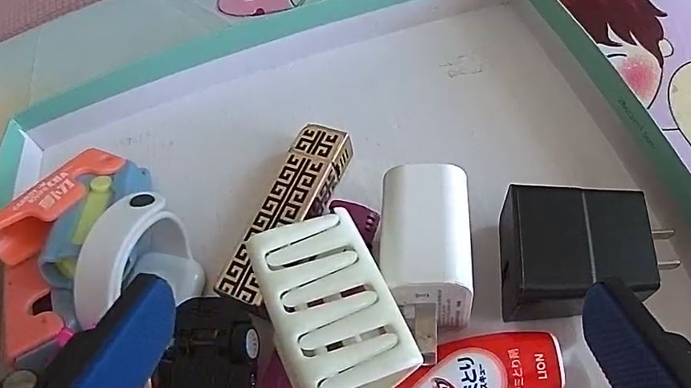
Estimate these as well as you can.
### If the white charger at (426, 234) were turned to face away from the black charger at (574, 251), which way would it face in the image, left or right?
Left.

### If you stood facing the lens, would the black charger at (574, 251) be on your right compared to the white charger at (426, 234)?
No.

### One statement says the red LION bottle at (478, 379) is right of the image centre; another says it is left. Which should be rejected, the second or the first?
The second.

